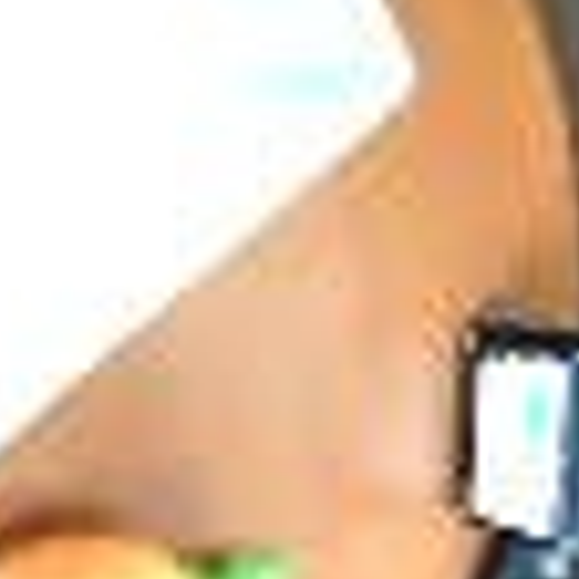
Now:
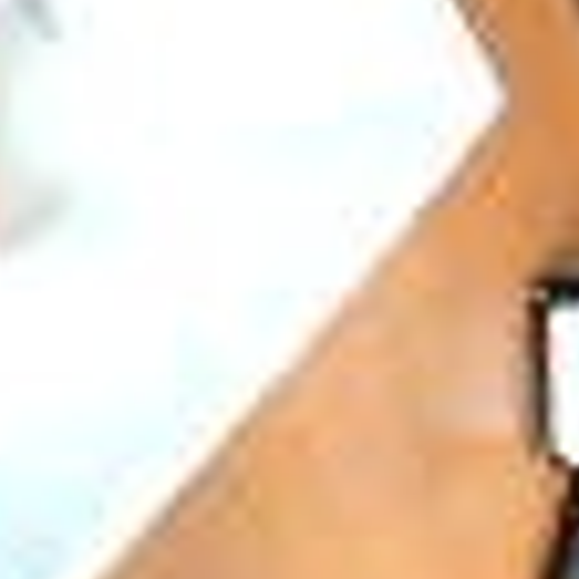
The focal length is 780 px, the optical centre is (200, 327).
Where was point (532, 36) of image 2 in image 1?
[492, 70]
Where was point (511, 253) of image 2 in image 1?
[443, 296]
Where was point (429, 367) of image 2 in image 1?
[344, 410]
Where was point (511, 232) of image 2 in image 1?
[439, 267]
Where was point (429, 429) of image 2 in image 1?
[340, 477]
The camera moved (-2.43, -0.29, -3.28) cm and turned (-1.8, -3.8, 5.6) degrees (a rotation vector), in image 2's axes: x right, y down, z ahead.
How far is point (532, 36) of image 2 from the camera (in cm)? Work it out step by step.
Match in image 1: (492, 70)
Lens distortion: too large to triangulate
Depth ≈ 51.7 cm
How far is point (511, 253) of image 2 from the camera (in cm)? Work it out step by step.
Match in image 1: (443, 296)
Lens distortion: too large to triangulate
Depth ≈ 51.1 cm
